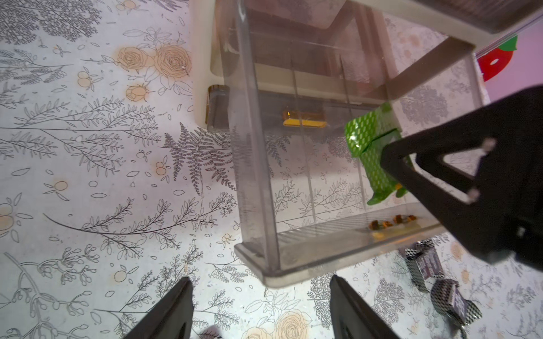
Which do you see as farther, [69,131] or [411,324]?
[411,324]

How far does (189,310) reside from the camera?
3.63 inches

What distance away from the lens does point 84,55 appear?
0.190 m

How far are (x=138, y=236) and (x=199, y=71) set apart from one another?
0.145m

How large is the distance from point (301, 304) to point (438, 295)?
0.686 feet

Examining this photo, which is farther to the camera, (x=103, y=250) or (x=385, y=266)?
(x=385, y=266)

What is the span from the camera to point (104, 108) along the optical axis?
186 mm

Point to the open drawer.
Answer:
[258,176]

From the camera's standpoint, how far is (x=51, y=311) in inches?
5.72

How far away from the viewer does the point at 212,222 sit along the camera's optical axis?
195 millimetres

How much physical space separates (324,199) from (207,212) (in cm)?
14.4

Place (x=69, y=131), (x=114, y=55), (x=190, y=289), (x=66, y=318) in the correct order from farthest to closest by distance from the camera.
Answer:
(x=114, y=55) > (x=69, y=131) > (x=66, y=318) > (x=190, y=289)

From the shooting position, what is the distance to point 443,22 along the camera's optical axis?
106mm

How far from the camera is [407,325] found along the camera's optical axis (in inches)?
9.62

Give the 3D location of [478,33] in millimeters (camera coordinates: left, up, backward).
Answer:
(-132, 83, -117)

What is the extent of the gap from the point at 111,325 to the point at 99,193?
0.104 metres

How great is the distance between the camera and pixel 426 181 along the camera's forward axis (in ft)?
0.355

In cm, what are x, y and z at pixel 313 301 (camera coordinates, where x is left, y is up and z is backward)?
(-5.4, -13.0, -21.1)
